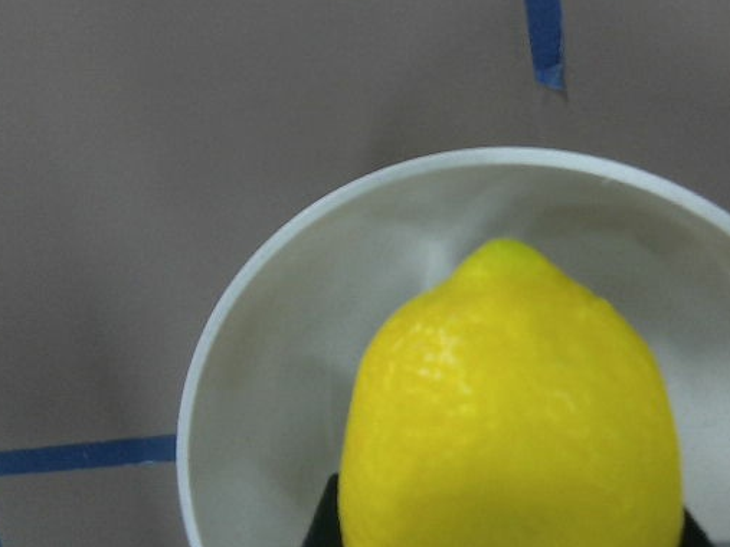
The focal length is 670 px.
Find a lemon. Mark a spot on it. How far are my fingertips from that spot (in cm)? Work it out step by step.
Where the fingertips would meet: pixel (492, 504), depth ≈ 16.0 cm
Lemon: pixel (508, 480), depth ≈ 11.8 cm
Ahead = object depth − fingertip depth = 11.8 − 16.0 = -4.2 cm
Right of the fingertips ≈ 0.0 cm
Down from the fingertips ≈ -1.9 cm
Total distance = √(ahead² + right² + down²) = √((-4.2)² + 0.0² + (-1.9)²) = 4.6 cm
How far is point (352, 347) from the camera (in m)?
0.193
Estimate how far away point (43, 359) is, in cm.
24.0
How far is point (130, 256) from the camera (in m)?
0.226
